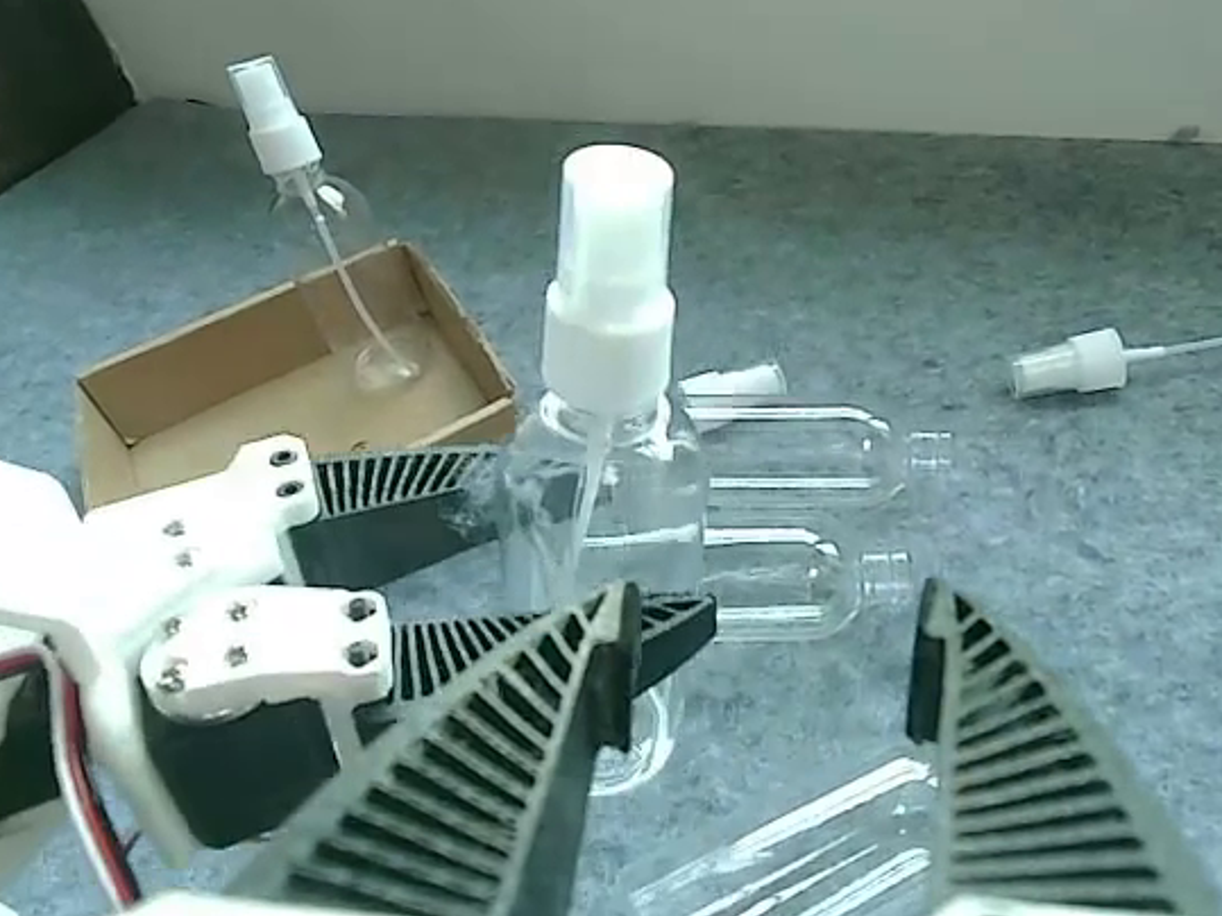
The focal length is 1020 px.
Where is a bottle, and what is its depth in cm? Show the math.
Location: (366, 329)
Edges: (259, 59), (389, 385)
Span in pixels = √((389 − 259)² + (385 − 59)²) = 351 px
Real span ≈ 14.5 cm
Depth = focal length × real span ÷ span in pixels = 1020 × 14.5 ÷ 351 = 42.1 cm
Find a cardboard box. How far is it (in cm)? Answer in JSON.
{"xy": [250, 370], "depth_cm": 47.4}
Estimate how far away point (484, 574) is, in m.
0.375
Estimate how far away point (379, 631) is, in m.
0.170
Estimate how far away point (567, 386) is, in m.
0.173
